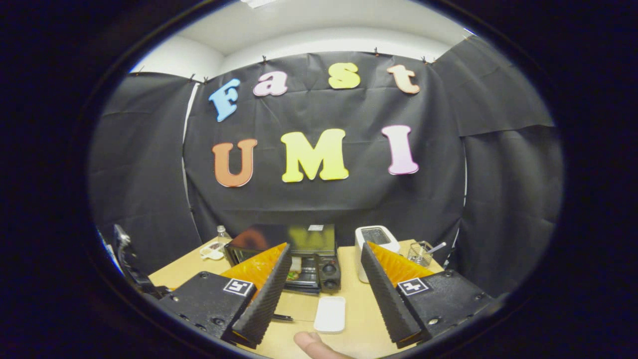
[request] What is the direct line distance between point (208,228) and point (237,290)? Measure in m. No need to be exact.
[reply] About 1.00 metres.
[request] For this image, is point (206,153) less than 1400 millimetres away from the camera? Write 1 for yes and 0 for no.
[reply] 1
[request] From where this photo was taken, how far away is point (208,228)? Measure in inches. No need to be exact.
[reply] About 30 inches.
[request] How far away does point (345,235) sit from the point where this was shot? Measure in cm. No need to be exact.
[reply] About 83 centimetres.
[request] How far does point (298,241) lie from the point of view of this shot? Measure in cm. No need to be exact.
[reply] About 48 centimetres.
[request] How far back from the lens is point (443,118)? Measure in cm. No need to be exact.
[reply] About 70 centimetres.
